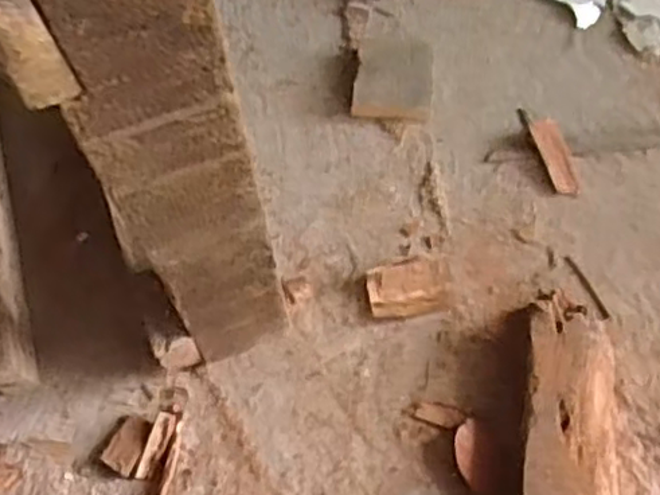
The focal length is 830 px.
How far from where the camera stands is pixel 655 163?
1.908 ft

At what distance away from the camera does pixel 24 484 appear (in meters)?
0.51

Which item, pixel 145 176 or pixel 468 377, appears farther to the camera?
pixel 468 377

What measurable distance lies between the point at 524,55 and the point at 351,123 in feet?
0.47

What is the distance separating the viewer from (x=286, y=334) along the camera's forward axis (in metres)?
0.55

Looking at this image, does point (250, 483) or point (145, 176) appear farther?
point (250, 483)

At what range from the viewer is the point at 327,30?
0.63 metres

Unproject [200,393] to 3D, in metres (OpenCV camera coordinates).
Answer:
(-0.082, 0.093, 0.532)

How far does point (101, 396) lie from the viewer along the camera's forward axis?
1.748 ft

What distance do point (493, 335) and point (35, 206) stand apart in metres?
0.32

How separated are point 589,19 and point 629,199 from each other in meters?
0.15

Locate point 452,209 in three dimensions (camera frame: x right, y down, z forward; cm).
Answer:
(8.4, -2.6, 57.3)

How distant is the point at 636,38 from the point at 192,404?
41.7cm

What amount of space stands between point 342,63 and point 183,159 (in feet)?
1.05

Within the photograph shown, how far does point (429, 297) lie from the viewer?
544 mm

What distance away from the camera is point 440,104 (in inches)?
23.67

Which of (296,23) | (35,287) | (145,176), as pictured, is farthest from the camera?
(296,23)

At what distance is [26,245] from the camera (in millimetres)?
559

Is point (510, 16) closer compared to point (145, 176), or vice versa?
point (145, 176)

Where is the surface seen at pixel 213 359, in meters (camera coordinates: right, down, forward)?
(-0.075, 0.072, 0.536)

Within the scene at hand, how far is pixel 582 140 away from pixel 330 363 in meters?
0.24

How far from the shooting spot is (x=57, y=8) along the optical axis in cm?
23.3

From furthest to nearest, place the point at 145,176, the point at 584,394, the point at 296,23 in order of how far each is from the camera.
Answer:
the point at 296,23
the point at 584,394
the point at 145,176
